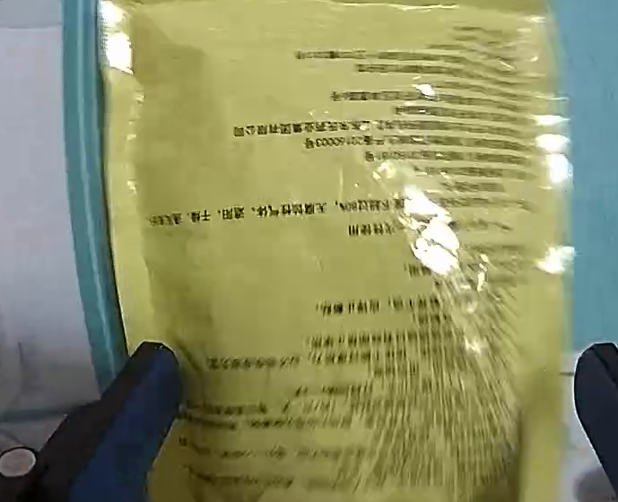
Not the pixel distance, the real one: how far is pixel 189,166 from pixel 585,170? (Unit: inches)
4.5 in
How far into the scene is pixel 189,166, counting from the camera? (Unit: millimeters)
124 mm
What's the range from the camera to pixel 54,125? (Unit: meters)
0.128 m
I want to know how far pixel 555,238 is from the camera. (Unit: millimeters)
145 mm
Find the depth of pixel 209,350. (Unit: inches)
4.9 in
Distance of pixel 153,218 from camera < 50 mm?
no
